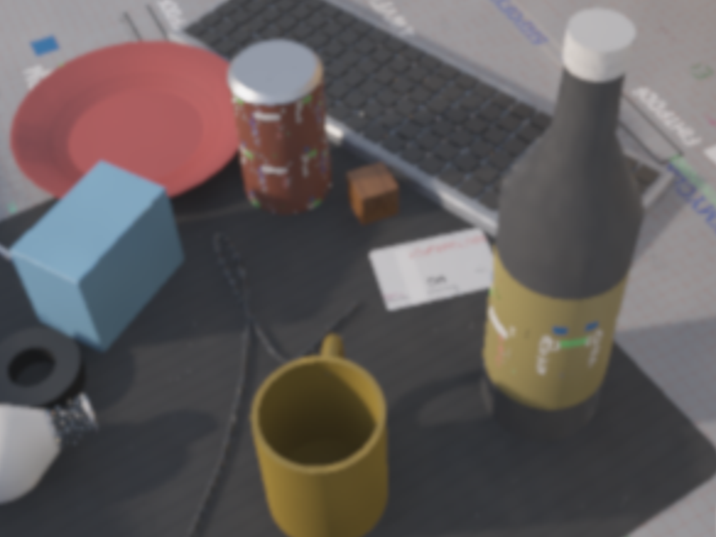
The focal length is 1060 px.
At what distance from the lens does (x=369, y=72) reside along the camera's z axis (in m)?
0.883

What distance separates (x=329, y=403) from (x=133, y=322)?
0.180 metres

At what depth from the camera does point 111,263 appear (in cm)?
70.0

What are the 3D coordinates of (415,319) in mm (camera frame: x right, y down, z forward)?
(40, 36, 742)

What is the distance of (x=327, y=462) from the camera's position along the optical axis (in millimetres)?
672

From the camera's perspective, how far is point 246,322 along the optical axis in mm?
742

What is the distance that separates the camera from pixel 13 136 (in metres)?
0.839

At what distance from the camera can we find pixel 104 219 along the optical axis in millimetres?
706

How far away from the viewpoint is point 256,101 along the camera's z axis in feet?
2.346

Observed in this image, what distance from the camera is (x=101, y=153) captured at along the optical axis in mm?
851

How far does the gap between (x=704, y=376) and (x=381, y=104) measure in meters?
0.334

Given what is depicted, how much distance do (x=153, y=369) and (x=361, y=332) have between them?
0.473 feet

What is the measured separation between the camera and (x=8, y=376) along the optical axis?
0.707m

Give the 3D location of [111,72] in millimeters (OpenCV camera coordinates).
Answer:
(-211, -168, 899)

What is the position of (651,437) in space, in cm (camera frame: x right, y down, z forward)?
(18.7, 10.8, 67.8)
